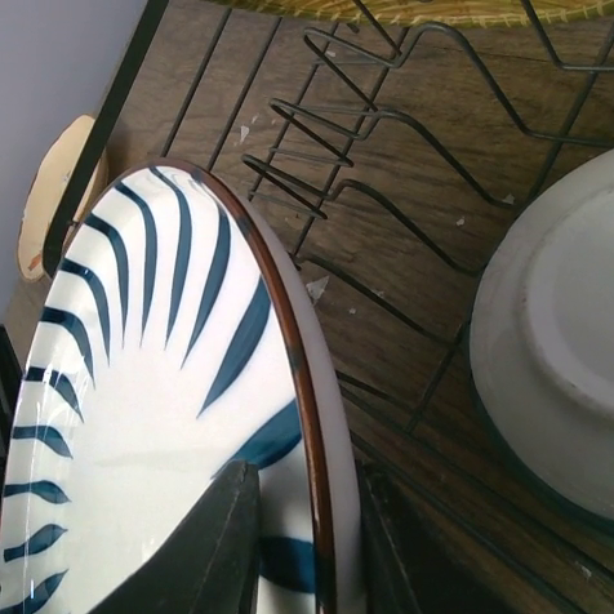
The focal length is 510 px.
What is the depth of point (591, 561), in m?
0.16
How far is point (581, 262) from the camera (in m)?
0.11
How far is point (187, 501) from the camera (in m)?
0.13
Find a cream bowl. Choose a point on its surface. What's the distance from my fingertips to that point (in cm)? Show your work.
Where the fingertips would meet: pixel (305, 491), depth ≈ 9.5 cm
Cream bowl: pixel (596, 363), depth ≈ 10.6 cm
Ahead = object depth - fingertip depth = 10.6 - 9.5 = 1.1 cm
Right of the fingertips ≈ 6.2 cm
Down from the fingertips ≈ -2.3 cm
Distance = √(ahead² + right² + down²) = √(1.1² + 6.2² + (-2.3)²) = 6.7 cm
